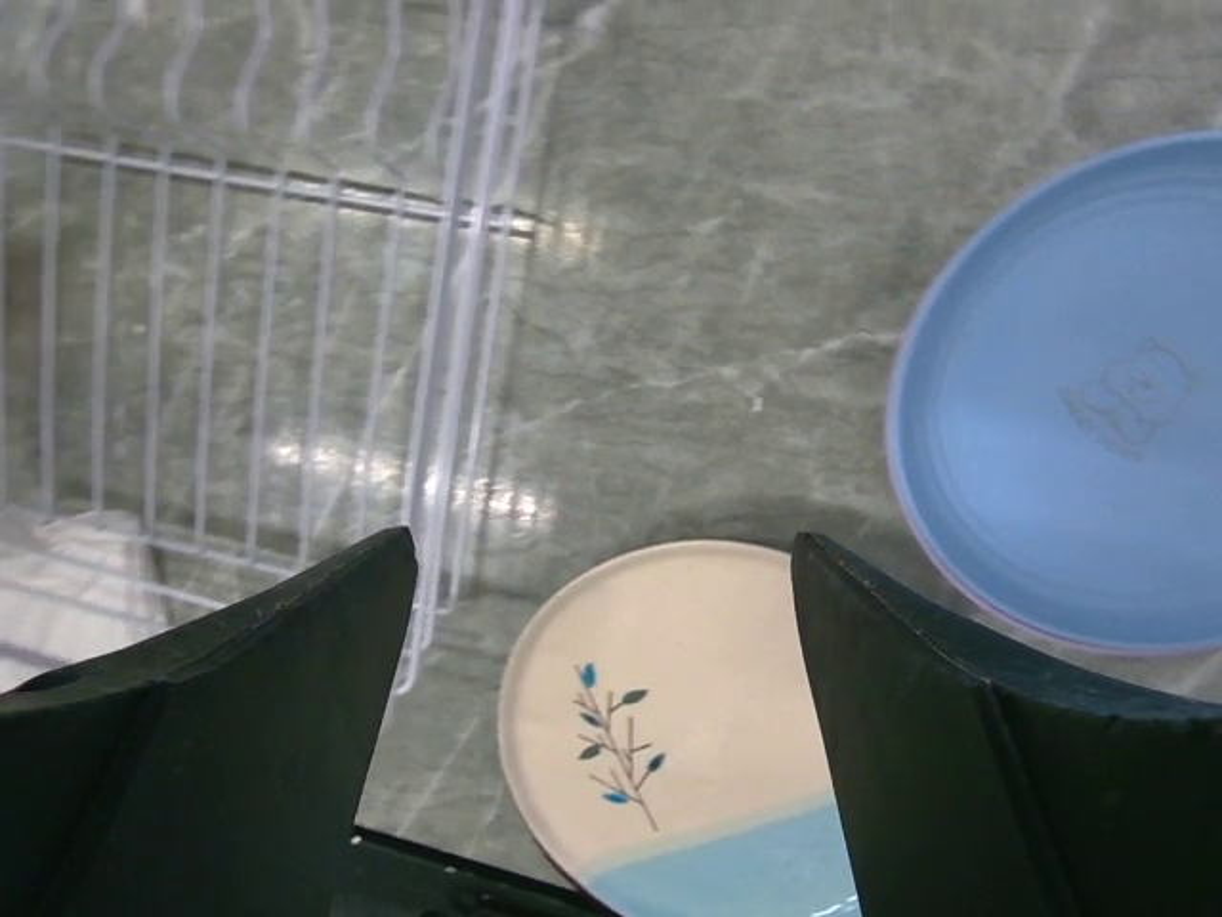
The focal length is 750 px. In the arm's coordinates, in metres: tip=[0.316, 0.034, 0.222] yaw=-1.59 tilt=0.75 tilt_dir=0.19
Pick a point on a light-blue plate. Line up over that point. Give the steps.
Light-blue plate: pixel (1054, 411)
Spot straight below the gripper: (704, 431)
Error right in the picture ≈ 0.149 m
Error up in the picture ≈ 0.014 m
Picture right, in the arm's axes = (cos(yaw), sin(yaw)) = (cos(-1.59), sin(-1.59)) = (-0.019, -1.000)
Picture up, in the arm's axes = (-sin(yaw), cos(yaw)) = (1.000, -0.019)
Move = error right × picture right + error up × picture up = 0.149 × (-0.019, -1.000) + 0.014 × (1.000, -0.019) = (0.011, -0.149) m
Goal = tip + move = (0.316, 0.034) + (0.011, -0.149) = (0.327, -0.115) m
Length of the move = √(0.011² + (-0.149)²) = 0.149 m
Lined up before the move (within 0.02 m)? 0.149 ≥ 0.02, so no
